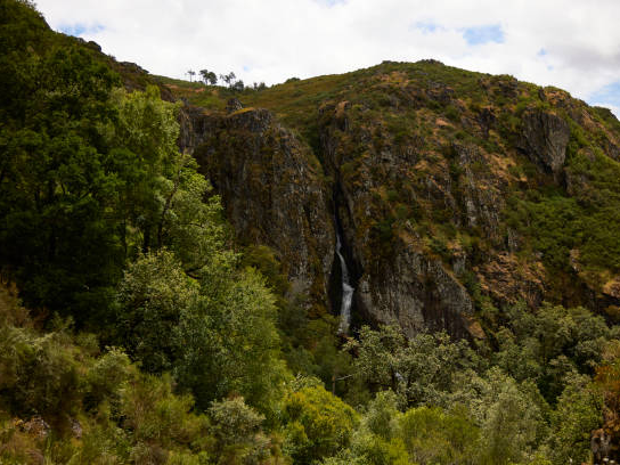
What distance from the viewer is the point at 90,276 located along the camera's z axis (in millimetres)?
14468

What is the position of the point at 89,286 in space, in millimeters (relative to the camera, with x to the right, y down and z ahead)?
(-8270, 2028, 14827)

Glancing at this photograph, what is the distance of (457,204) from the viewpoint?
64002 millimetres

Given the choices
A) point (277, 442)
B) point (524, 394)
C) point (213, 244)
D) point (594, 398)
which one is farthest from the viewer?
point (524, 394)

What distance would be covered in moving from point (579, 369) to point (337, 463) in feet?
129

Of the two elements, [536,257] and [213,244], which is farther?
[536,257]

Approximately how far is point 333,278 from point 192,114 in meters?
39.9

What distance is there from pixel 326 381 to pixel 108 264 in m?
31.0

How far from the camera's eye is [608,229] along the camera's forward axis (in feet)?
198

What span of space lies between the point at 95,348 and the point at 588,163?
276 ft

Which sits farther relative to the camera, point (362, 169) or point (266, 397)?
point (362, 169)

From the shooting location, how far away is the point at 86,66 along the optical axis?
16.2 m

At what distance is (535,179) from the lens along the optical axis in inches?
2813

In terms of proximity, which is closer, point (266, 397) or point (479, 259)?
point (266, 397)

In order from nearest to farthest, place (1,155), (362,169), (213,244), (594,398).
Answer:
(1,155), (213,244), (594,398), (362,169)

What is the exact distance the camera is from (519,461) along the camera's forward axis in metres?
25.6

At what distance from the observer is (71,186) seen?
1415 centimetres

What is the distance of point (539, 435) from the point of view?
32.7 metres

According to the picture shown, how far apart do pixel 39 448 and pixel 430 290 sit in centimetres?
5296

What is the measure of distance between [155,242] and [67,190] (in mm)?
6312

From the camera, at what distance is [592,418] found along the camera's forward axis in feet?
78.8

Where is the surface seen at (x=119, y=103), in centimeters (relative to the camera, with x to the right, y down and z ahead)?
(-944, -640, 1956)

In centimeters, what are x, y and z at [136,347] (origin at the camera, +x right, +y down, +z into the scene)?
(-617, 406, 1403)
